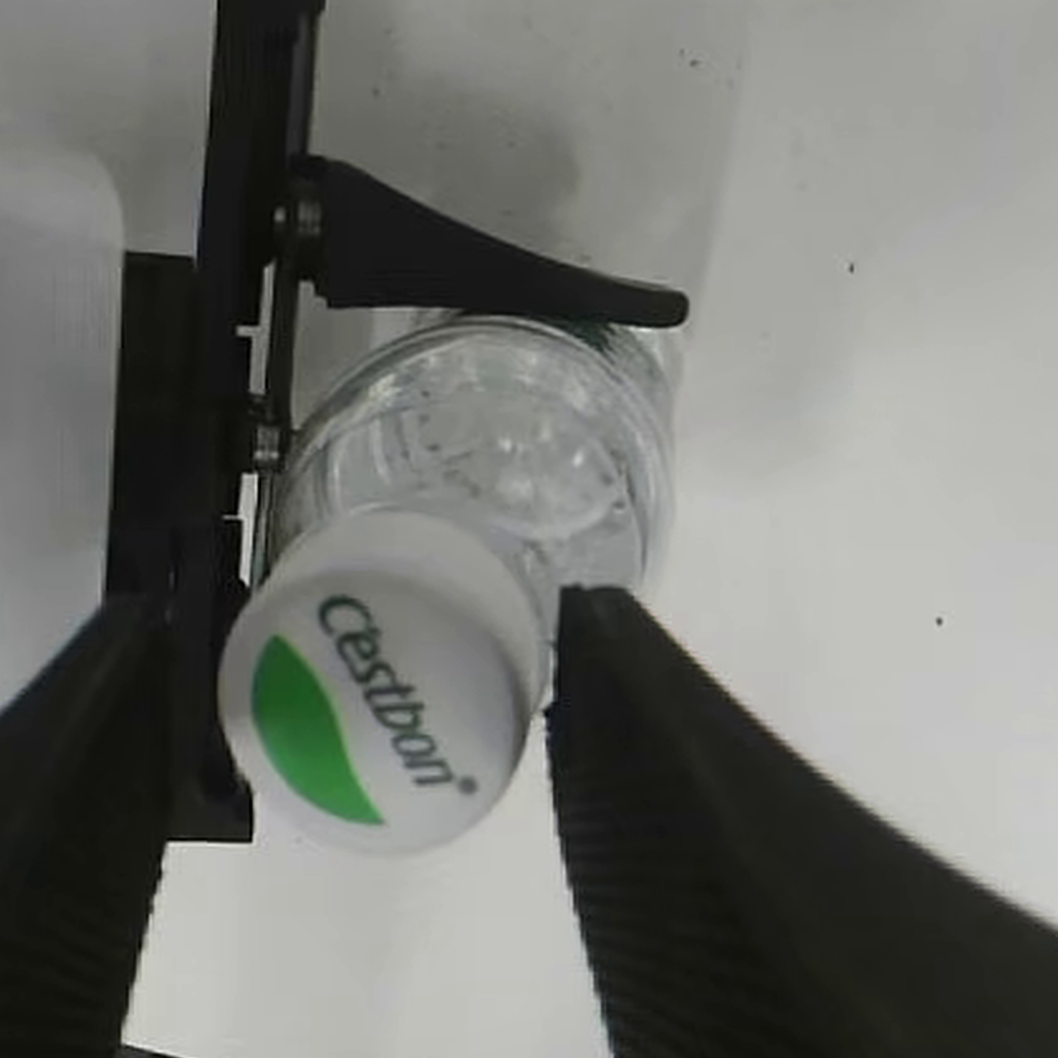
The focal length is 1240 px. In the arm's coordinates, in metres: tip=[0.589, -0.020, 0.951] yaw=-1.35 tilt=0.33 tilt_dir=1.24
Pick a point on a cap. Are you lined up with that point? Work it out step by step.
Cap: pixel (385, 710)
Going straight down, the gripper lands at: (363, 681)
Error right in the image: about 0.004 m
Error up in the image: about 0.000 m
Image right, in the arm's axes = (cos(yaw), sin(yaw)) = (cos(-1.35), sin(-1.35)) = (0.219, -0.976)
Image up, in the arm's axes = (-sin(yaw), cos(yaw)) = (0.976, 0.219)
Move = error right * image right + error up * image up = 0.004 * (0.219, -0.976) + 0.000 * (0.976, 0.219) = (0.001, -0.004) m
New position = tip + move = (0.589, -0.020) + (0.001, -0.004) = (0.590, -0.024) m
Length of the move = sqrt(0.001^2 + (-0.004)^2) = 0.004 m
Lined up (within 0.02 m)? 0.004 < 0.02, so yes
